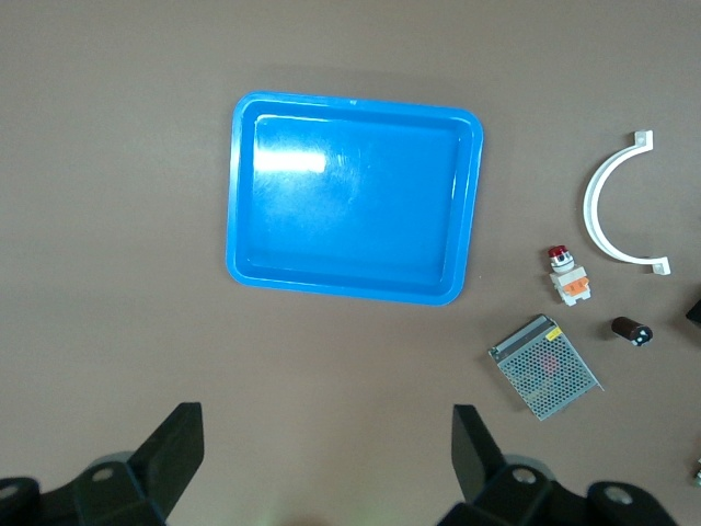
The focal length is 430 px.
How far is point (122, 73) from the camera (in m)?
0.583
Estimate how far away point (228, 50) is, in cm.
57.3
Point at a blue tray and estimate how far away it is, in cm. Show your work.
Position in the image: (352, 192)
Edges: (230, 185), (472, 209)
Apparent size = sqrt((472 - 230)^2 + (209 - 185)^2) = 243 px
Actual size: about 32.8 cm
Depth = focal length * actual size / apparent size = 430 * 32.8 / 243 = 58.0 cm
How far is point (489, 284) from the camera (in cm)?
61.3
